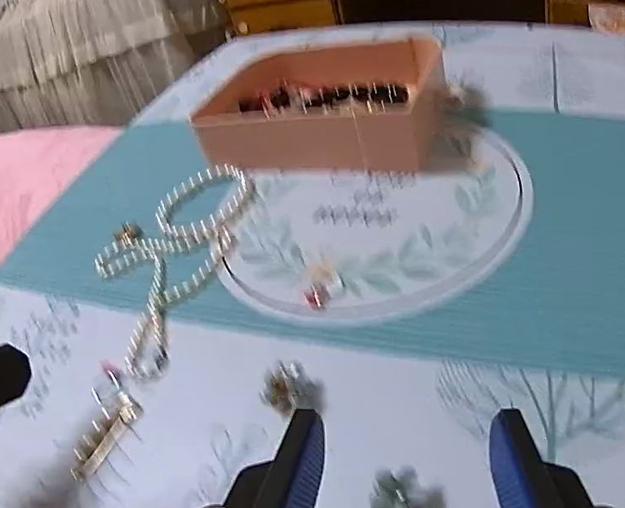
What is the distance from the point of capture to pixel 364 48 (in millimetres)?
403

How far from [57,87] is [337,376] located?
1.824 meters

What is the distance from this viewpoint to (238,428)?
0.221m

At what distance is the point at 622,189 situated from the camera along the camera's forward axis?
0.262 meters

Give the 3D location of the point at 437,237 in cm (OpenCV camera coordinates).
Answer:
(6.8, -0.9, 27.3)

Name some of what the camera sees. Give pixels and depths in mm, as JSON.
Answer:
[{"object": "flower-shaped brooch", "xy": [405, 495], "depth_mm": 176}]

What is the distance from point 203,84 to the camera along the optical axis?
0.554 m

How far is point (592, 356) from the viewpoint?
19.4 cm

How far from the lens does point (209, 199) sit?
36.6 centimetres

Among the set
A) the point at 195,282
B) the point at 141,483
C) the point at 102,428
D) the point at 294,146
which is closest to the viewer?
the point at 141,483

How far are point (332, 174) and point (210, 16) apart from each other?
1.237 meters

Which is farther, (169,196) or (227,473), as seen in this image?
(169,196)

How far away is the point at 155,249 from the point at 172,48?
1187mm

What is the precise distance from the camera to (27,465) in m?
0.238

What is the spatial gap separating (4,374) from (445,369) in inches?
6.92

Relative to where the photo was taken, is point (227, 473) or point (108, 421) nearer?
point (227, 473)

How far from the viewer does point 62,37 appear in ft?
4.858

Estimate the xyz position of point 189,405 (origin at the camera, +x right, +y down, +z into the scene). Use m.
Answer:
(-0.062, 0.073, 0.238)
